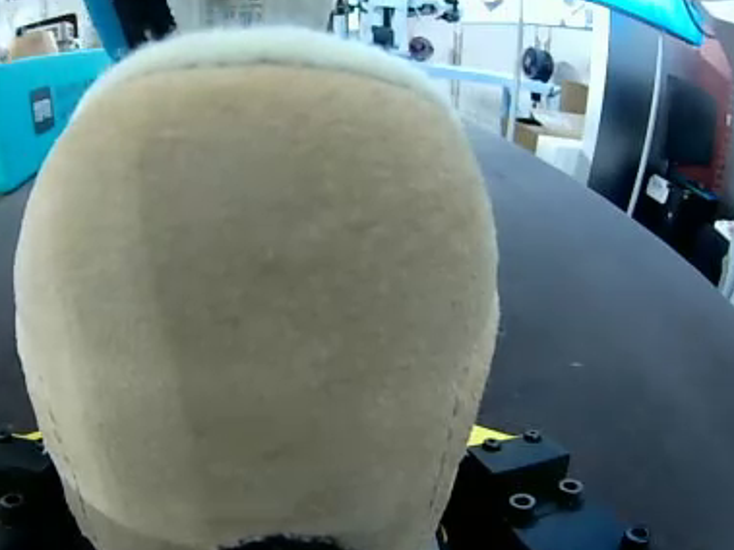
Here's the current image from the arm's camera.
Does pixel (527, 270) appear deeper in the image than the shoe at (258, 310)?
Yep.
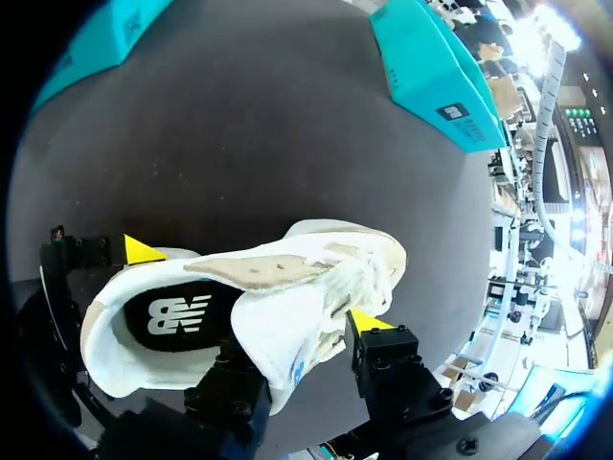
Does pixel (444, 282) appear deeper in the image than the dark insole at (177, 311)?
Yep.
